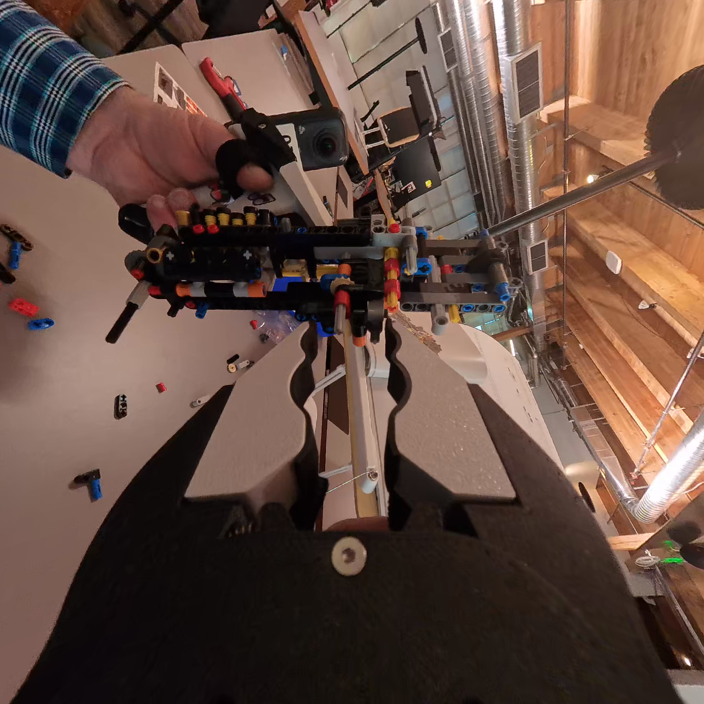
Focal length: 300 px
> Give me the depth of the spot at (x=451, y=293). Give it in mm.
Looks like 155mm.
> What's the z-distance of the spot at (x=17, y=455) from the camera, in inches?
Maybe 8.5in.
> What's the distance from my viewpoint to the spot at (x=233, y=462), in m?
0.069m, roughly.
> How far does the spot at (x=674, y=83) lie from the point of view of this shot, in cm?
Depth: 90.8cm.
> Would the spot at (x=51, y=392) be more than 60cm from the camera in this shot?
No.
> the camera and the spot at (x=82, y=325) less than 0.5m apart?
Yes.
